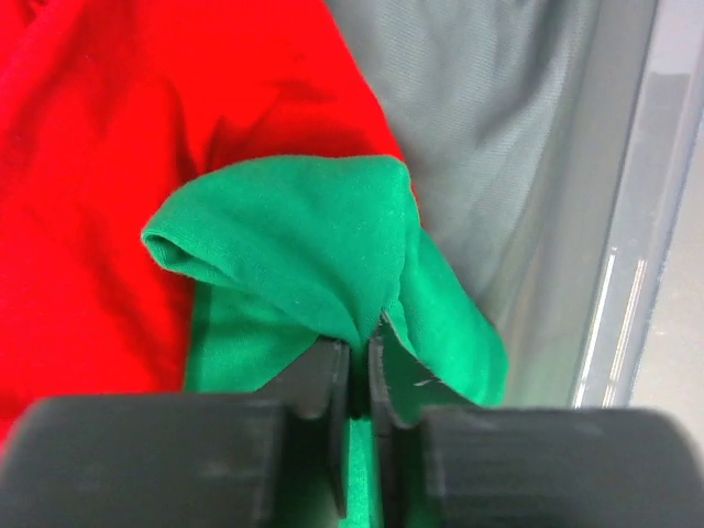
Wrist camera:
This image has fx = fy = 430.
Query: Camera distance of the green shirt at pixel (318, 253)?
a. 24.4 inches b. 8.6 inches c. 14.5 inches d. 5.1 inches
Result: d.
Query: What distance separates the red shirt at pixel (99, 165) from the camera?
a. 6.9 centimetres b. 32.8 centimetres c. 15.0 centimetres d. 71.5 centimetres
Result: c.
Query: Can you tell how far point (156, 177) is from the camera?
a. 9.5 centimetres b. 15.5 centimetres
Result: b.
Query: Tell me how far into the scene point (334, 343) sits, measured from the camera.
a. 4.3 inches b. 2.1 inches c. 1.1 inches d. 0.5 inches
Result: a.
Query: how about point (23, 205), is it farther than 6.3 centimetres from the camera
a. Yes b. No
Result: a.
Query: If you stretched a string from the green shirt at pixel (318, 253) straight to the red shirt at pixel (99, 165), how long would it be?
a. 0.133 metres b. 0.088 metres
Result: b.
